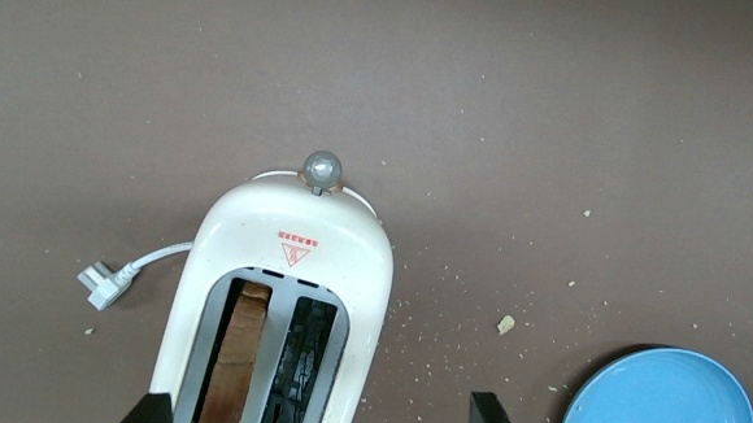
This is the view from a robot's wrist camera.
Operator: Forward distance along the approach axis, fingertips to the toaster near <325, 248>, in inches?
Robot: 5.4 in
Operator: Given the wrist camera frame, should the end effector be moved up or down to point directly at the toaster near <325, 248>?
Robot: Up
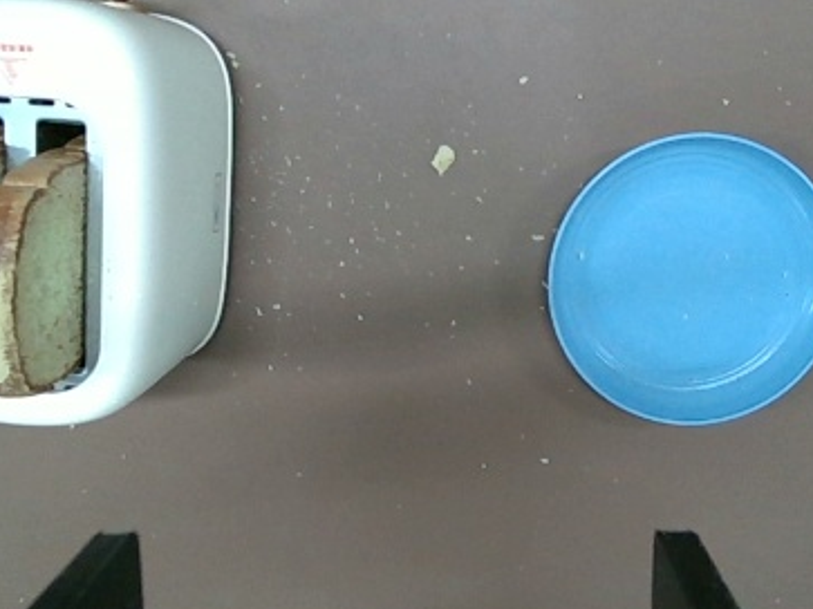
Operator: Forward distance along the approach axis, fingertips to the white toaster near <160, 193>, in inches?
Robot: 11.5 in
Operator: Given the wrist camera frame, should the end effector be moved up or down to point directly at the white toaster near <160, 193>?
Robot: Up
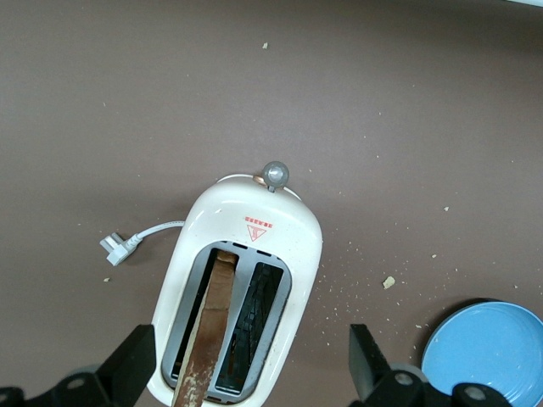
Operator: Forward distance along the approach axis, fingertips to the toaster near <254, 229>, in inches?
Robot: 4.6 in
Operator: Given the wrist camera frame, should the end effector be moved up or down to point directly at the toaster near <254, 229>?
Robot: Up
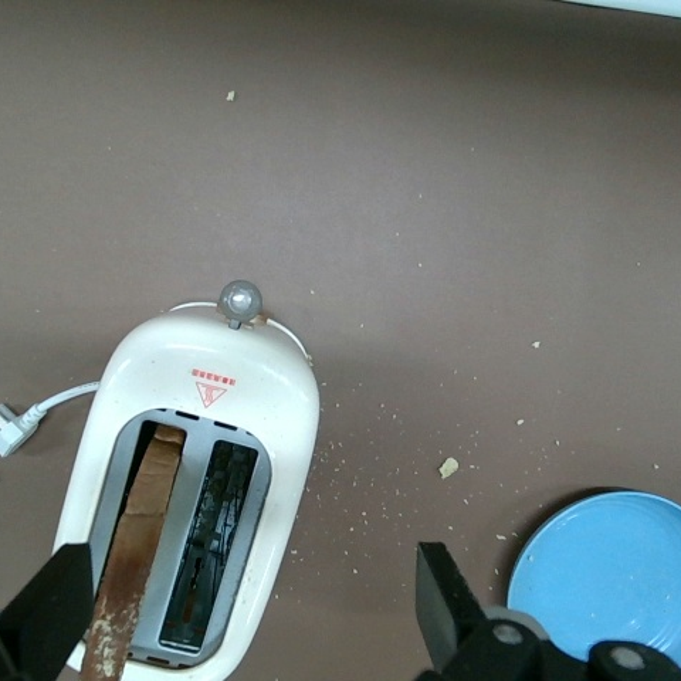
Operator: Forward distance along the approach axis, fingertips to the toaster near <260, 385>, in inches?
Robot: 5.4 in
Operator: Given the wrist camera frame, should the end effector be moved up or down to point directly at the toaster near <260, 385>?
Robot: Up
